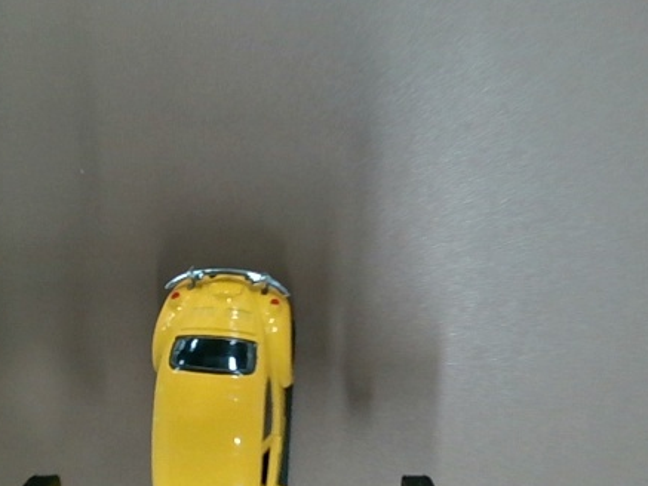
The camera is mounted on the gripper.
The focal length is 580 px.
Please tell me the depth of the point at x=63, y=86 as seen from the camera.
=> Estimated at 0.190 m.
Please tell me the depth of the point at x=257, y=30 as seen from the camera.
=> Estimated at 0.188 m.
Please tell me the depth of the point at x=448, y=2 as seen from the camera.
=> Estimated at 0.187 m.
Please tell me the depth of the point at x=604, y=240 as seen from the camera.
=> Estimated at 0.193 m.
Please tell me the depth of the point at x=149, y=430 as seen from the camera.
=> Estimated at 0.203 m.
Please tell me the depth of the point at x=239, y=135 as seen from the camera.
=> Estimated at 0.191 m.
